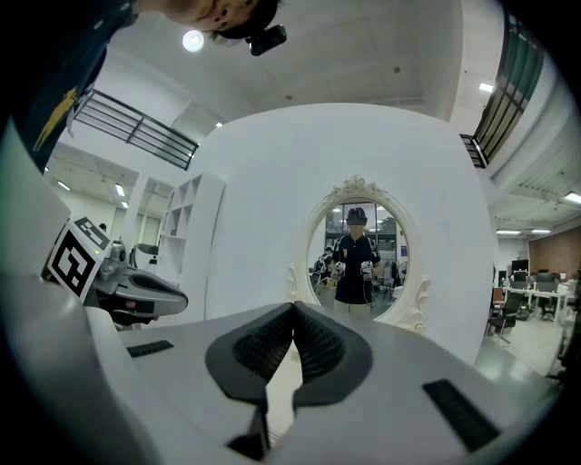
> quick q: the point at x=256, y=139 under 3 metres from the cam? Return a boolean.
true
> quick q: the point at x=408, y=282 under 1.1 metres from the cam? Return a boolean.
true
> quick q: the point at x=214, y=245 under 2 metres from the cam? Return a boolean.
true
